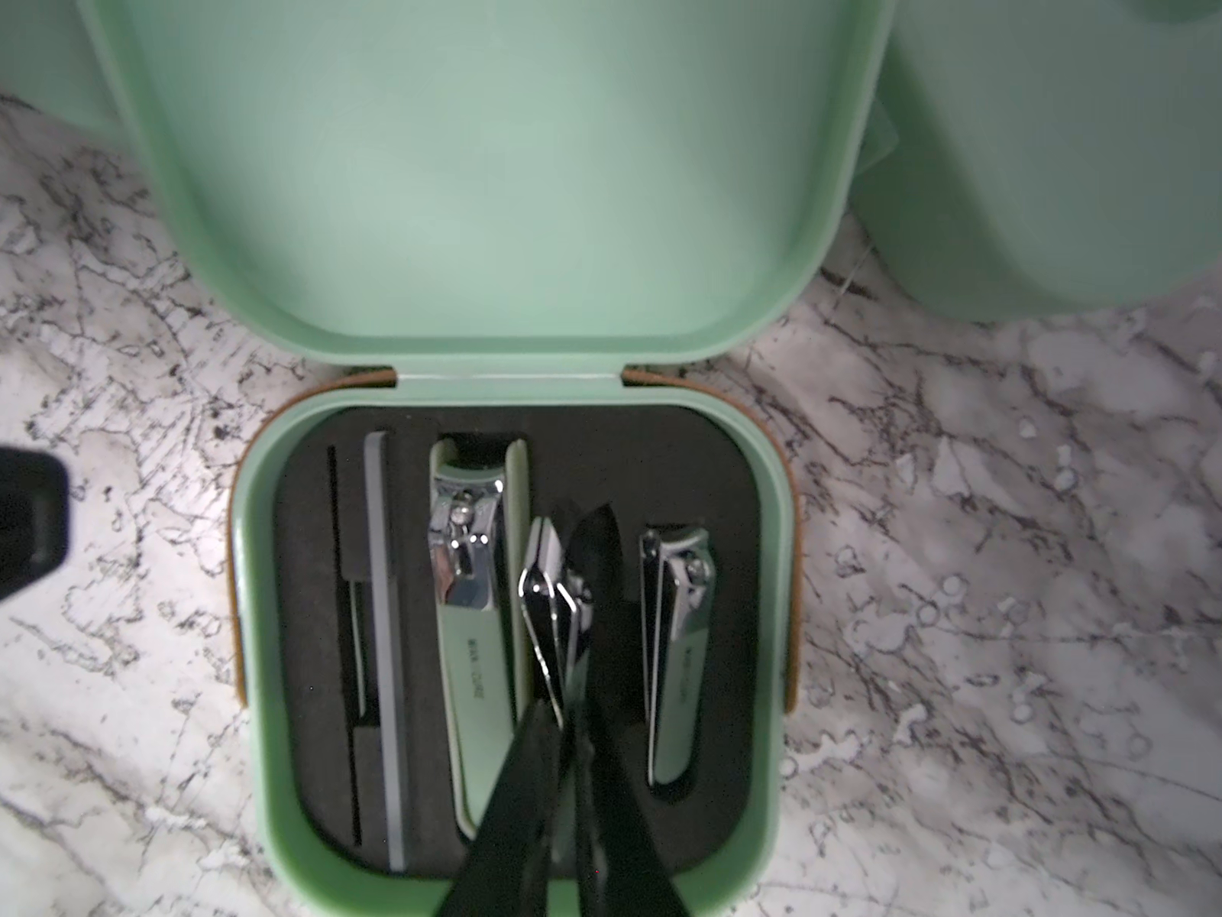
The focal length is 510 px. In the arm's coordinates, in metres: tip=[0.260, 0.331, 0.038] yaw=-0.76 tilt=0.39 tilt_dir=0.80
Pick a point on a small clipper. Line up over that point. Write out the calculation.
Small clipper: pixel (674, 633)
Where the gripper would land: (568, 739)
Gap right in the picture ≈ 0.020 m
Gap up in the picture ≈ 0.016 m
Picture right, in the arm's axes = (cos(yaw), sin(yaw)) = (cos(-0.76), sin(-0.76)) = (0.725, -0.689)
Picture up, in the arm's axes = (-sin(yaw), cos(yaw)) = (0.689, 0.725)
Move = gap right * picture right + gap up * picture up = 0.020 * (0.725, -0.689) + 0.016 * (0.689, 0.725) = (0.026, -0.002) m
Goal = tip + move = (0.260, 0.331) + (0.026, -0.002) = (0.286, 0.329) m
Distance to move = sqrt(0.026^2 + (-0.002)^2) = 0.026 m
Lined up to begin with (within 0.02 m)? 0.026 >= 0.02, so no
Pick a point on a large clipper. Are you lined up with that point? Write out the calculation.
Large clipper: pixel (474, 619)
Where the gripper would land: (568, 739)
Gap right in the picture ≈ -0.019 m
Gap up in the picture ≈ 0.018 m
Picture right, in the arm's axes = (cos(yaw), sin(yaw)) = (cos(-0.76), sin(-0.76)) = (0.725, -0.689)
Picture up, in the arm's axes = (-sin(yaw), cos(yaw)) = (0.689, 0.725)
Move = gap right * picture right + gap up * picture up = -0.019 * (0.725, -0.689) + 0.018 * (0.689, 0.725) = (-0.001, 0.026) m
Goal = tip + move = (0.260, 0.331) + (-0.001, 0.026) = (0.259, 0.357) m
Distance to move = sqrt((-0.001)^2 + 0.026^2) = 0.026 m
Lined up (within 0.02 m)? 0.026 >= 0.02, so no
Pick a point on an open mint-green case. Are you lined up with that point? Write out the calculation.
Open mint-green case: pixel (774, 633)
Where the gripper would land: (568, 739)
Gap right in the picture ≈ 0.041 m
Gap up in the picture ≈ 0.015 m
Picture right, in the arm's axes = (cos(yaw), sin(yaw)) = (cos(-0.76), sin(-0.76)) = (0.725, -0.689)
Picture up, in the arm's axes = (-sin(yaw), cos(yaw)) = (0.689, 0.725)
Move = gap right * picture right + gap up * picture up = 0.041 * (0.725, -0.689) + 0.015 * (0.689, 0.725) = (0.040, -0.017) m
Goal = tip + move = (0.260, 0.331) + (0.040, -0.017) = (0.300, 0.314) m
Distance to move = sqrt(0.040^2 + (-0.017)^2) = 0.043 m
Lined up (within 0.02 m)? 0.043 >= 0.02, so no
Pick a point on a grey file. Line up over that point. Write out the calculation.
Grey file: pixel (386, 633)
Where the gripper would land: (568, 739)
Gap right in the picture ≈ -0.038 m
Gap up in the picture ≈ 0.012 m
Picture right, in the arm's axes = (cos(yaw), sin(yaw)) = (cos(-0.76), sin(-0.76)) = (0.725, -0.689)
Picture up, in the arm's axes = (-sin(yaw), cos(yaw)) = (0.689, 0.725)
Move = gap right * picture right + gap up * picture up = -0.038 * (0.725, -0.689) + 0.012 * (0.689, 0.725) = (-0.019, 0.035) m
Goal = tip + move = (0.260, 0.331) + (-0.019, 0.035) = (0.241, 0.366) m
Distance to move = sqrt((-0.019)^2 + 0.035^2) = 0.040 m
Lined up to begin with (within 0.02 m)? 0.040 >= 0.02, so no
